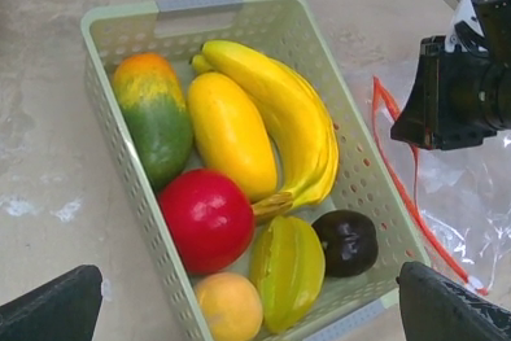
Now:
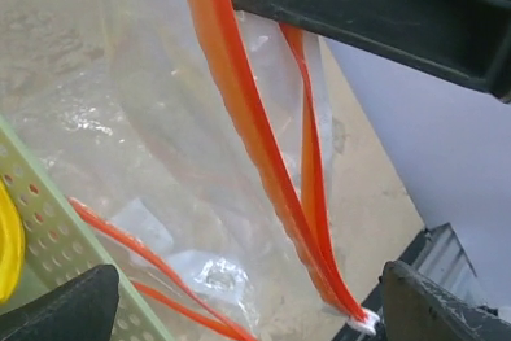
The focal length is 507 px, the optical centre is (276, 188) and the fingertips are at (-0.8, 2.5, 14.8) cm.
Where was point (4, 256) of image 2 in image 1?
[326, 170]
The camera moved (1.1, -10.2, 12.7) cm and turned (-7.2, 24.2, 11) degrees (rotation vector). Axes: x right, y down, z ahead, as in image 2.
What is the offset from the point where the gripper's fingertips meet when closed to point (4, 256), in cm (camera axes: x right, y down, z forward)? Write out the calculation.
In image 1: (326, 170)
Lens distortion: small
With the camera's turn undone = (326, 170) rotated by (7.2, -24.2, -11) degrees = (95, 114)
Disparity in y = 114 - 256 = -142 px
Pixels from centre = 114 - 188 = -74 px
Depth = (focal length × move down - pixels from centre × move ahead) / disparity = (507 × (-10.2) - (-74) × 12.7) / (-142) = (-5171.4 - (-939.8)) / (-142) = -4231.6 / (-142) = 29.8 cm
Right of the camera ≈ -16.2 cm
Down from the camera ≈ 4.0 cm
Offset = (right, down, depth) - fingertips = (-16.2, 4.0, 29.8) - (-0.8, 2.5, 14.8) = (-15.4, 1.5, 15.0) cm
Is that point where the fingertips would close? no
